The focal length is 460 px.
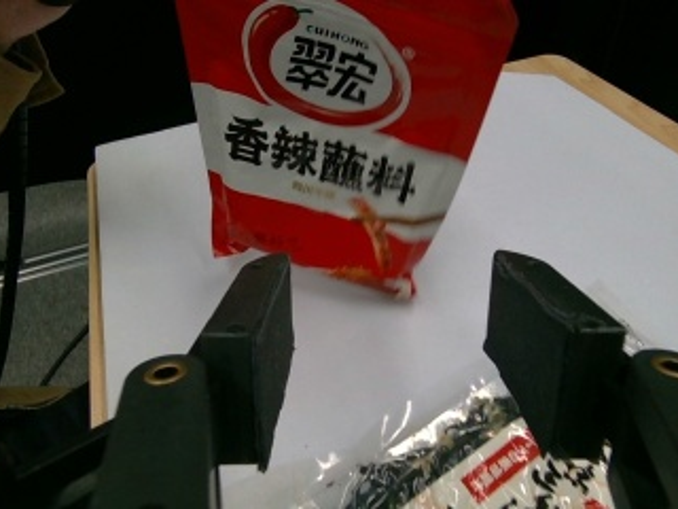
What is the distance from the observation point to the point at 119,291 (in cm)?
33.6

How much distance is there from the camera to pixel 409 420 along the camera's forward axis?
258 mm

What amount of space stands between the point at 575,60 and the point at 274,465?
4.976ft

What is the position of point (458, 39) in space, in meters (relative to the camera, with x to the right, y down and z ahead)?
(0.053, -0.095, 0.201)

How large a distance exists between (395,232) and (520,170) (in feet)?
0.651

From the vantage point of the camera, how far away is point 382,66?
0.215m

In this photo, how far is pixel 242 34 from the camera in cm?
21.8

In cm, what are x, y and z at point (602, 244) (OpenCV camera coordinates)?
(20.1, -0.7, 34.4)

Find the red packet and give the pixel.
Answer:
(348, 138)

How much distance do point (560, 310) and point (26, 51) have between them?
0.358 metres

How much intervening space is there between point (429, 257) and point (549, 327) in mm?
272

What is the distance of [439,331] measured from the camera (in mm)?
298

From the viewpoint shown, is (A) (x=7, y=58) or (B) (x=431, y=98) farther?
(A) (x=7, y=58)

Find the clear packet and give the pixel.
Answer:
(498, 467)

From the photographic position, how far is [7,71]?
0.934ft

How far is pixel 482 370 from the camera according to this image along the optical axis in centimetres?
27.8

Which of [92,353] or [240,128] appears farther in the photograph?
[92,353]

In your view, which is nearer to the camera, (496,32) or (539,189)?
(496,32)

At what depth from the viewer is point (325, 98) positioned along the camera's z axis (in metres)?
0.231
